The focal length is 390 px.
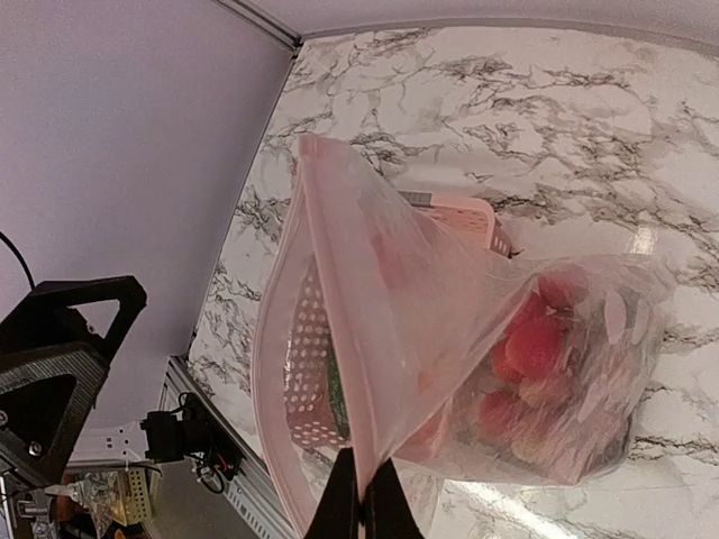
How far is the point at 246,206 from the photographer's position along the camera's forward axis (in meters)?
0.68

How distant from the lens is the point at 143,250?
66.5 cm

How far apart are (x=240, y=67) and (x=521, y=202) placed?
1.973ft

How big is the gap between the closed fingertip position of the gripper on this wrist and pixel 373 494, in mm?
20

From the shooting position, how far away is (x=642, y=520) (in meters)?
0.23

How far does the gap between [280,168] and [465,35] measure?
363 millimetres

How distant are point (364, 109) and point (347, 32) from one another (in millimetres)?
191

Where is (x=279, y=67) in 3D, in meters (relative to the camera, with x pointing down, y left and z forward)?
(-0.419, 0.150, 0.739)

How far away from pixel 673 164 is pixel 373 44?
0.46 metres

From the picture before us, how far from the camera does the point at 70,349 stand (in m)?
0.12

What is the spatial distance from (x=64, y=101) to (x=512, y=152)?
2.194ft

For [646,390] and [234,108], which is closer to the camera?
[646,390]

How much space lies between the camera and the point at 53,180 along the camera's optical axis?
50.6 cm

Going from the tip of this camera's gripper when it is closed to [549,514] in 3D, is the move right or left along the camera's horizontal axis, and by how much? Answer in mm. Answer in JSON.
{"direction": "right", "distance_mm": 194}

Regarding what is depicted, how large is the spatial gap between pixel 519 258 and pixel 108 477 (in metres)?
1.04

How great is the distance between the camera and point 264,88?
2.409 feet

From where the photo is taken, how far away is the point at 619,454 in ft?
0.84

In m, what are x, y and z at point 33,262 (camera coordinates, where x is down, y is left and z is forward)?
(-0.007, 0.549, 0.516)

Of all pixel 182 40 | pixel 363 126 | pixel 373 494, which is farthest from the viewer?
pixel 182 40

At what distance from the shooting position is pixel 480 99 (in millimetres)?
416

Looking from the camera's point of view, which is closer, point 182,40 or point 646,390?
point 646,390

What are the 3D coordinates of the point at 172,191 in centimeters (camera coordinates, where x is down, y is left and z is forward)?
(-14.1, 33.5, 67.1)

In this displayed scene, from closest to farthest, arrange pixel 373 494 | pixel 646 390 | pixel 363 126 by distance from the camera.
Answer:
pixel 373 494 → pixel 646 390 → pixel 363 126

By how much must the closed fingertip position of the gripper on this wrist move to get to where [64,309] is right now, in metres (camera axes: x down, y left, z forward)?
(-0.028, 0.161, 0.082)

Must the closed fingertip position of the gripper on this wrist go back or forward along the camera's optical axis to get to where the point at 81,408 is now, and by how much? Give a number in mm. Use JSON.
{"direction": "forward", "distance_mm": 33}

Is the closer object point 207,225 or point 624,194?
point 624,194

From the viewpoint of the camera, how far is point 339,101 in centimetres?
56.9
